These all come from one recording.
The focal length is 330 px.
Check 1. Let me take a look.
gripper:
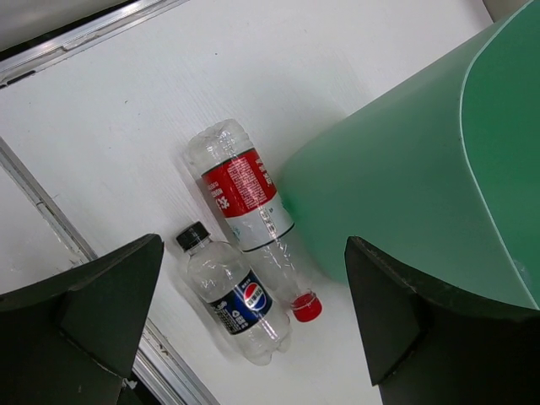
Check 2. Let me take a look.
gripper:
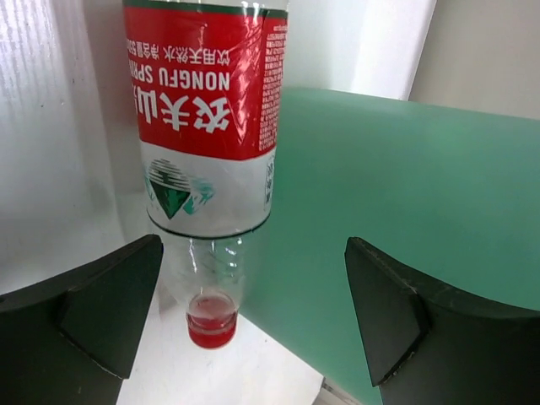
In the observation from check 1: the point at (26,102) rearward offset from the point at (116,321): 8.2 in
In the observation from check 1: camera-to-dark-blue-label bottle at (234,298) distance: 12.3 in
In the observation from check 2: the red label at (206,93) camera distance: 4.5 in
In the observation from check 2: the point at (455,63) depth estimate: 21.1 in
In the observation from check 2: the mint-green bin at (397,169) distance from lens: 6.1 in
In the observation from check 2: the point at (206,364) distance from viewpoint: 11.7 in
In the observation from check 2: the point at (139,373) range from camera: 8.7 in
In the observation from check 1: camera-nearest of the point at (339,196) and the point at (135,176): the point at (339,196)
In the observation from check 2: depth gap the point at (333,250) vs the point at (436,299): 3.4 in
